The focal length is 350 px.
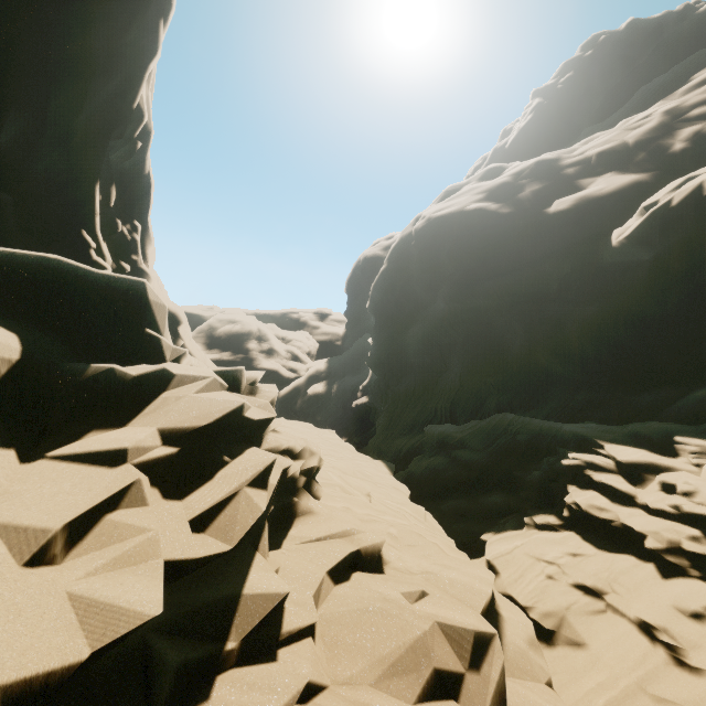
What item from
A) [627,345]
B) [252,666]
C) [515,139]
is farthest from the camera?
[515,139]

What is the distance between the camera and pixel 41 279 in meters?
3.54

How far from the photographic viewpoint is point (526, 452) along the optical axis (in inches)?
741

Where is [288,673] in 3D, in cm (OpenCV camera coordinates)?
(-52, 260, 287)

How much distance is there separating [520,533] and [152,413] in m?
14.4

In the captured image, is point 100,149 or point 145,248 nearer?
point 100,149

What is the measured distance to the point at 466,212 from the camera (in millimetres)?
35375

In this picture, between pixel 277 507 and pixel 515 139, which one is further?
pixel 515 139

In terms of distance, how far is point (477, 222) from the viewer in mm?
34000

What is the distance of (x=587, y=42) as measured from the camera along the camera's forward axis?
53.6m

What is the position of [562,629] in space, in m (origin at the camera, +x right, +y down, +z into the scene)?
(5.69, 7.52, 9.61)

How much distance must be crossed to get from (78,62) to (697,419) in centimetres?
2623

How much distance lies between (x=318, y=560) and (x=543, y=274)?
2835 centimetres

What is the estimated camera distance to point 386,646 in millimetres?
3861

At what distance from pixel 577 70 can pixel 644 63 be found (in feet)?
29.1

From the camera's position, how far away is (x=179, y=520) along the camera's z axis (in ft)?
9.85

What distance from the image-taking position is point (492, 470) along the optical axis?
19391mm

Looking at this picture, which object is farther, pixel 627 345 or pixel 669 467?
pixel 627 345

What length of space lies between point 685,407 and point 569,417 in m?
5.29

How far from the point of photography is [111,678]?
7.20ft

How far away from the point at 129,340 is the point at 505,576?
42.7ft

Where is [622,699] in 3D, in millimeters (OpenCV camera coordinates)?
(5859, 7536, 7668)

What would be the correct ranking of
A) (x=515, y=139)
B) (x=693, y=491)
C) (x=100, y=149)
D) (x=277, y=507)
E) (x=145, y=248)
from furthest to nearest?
1. (x=515, y=139)
2. (x=145, y=248)
3. (x=100, y=149)
4. (x=693, y=491)
5. (x=277, y=507)
